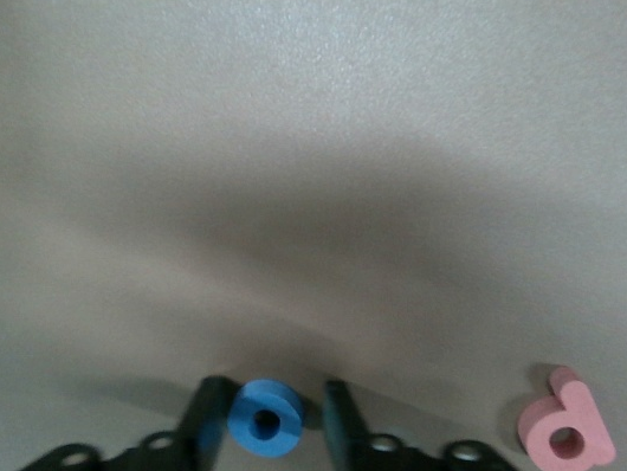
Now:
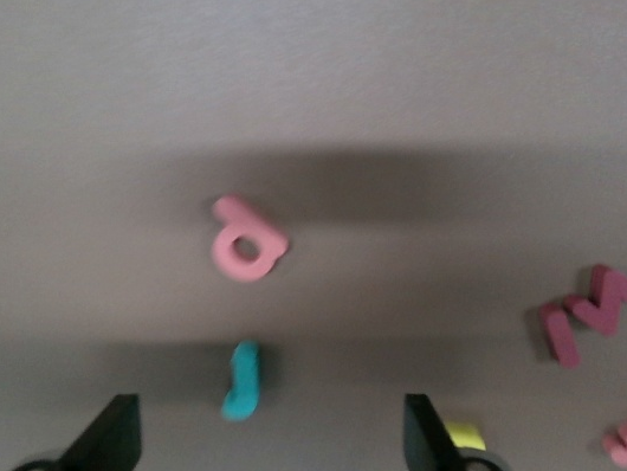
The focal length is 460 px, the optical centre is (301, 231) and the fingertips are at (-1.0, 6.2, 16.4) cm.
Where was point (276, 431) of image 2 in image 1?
out of view
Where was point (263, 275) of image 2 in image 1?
out of view
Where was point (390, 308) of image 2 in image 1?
out of view
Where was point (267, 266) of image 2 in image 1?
[582, 468]
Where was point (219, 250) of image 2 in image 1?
[538, 431]
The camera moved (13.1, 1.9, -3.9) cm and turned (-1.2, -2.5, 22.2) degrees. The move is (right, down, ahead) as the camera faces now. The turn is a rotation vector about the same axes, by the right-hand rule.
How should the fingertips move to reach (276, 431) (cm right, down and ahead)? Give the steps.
In image 1: out of view, so can't triangulate
Depth by eye: about 21.2 cm
Right of the camera = (x - centre x) * depth / focal length = (276 - 301) * 21.2 / 460 = -1.2 cm
Down from the camera = (y - centre y) * depth / focal length = (431 - 231) * 21.2 / 460 = 9.2 cm
Offset = (right, down, depth) - fingertips = (-1.2, 9.2, 21.2) - (-1.0, 6.2, 16.4) = (-0.2, 3.0, 4.8) cm
Between the fingers? no
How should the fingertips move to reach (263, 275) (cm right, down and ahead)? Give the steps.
In image 1: out of view, so can't triangulate
Depth by eye: about 18.4 cm
Right of the camera = (x - centre x) * depth / focal length = (263 - 301) * 18.4 / 460 = -1.5 cm
Down from the camera = (y - centre y) * depth / focal length = (275 - 231) * 18.4 / 460 = 1.8 cm
Offset = (right, down, depth) - fingertips = (-1.5, 1.8, 18.4) - (-1.0, 6.2, 16.4) = (-0.5, -4.4, 2.0) cm
Between the fingers? no
